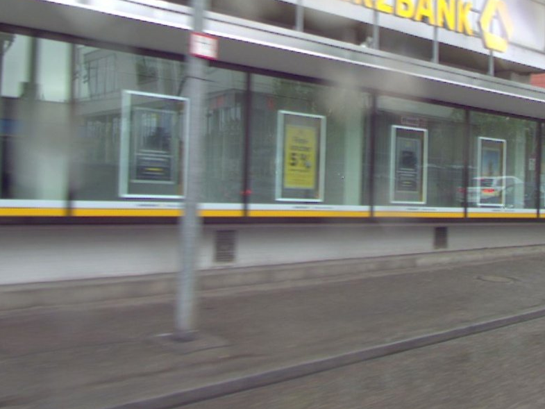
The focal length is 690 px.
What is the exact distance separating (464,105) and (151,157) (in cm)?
637

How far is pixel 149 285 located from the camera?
8.08 meters

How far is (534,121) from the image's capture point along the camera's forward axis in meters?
15.0

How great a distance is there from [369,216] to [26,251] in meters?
5.23

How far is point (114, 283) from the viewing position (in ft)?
25.6

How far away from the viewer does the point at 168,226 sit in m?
8.65

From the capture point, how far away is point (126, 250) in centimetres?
838

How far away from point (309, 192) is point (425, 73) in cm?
264

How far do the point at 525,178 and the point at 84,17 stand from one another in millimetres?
10280

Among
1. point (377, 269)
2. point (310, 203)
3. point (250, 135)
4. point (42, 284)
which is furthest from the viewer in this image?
point (377, 269)

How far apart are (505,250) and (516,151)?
225cm

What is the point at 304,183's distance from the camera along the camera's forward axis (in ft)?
33.5

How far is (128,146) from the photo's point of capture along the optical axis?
8198 millimetres

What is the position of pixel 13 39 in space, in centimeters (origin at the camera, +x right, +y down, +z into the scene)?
(-288, -177, 747)

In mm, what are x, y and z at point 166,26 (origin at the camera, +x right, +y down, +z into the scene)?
(-1178, -1898, 7501)

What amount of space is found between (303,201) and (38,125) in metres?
3.80

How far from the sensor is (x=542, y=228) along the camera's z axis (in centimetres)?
1489

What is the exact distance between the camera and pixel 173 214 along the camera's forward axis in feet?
26.7

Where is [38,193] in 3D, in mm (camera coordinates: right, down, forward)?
(-2646, -120, 7649)

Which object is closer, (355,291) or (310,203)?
(355,291)

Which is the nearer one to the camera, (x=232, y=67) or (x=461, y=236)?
(x=232, y=67)

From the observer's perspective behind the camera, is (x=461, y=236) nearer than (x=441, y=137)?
Yes

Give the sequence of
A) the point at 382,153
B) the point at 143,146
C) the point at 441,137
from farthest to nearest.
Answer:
the point at 441,137
the point at 382,153
the point at 143,146
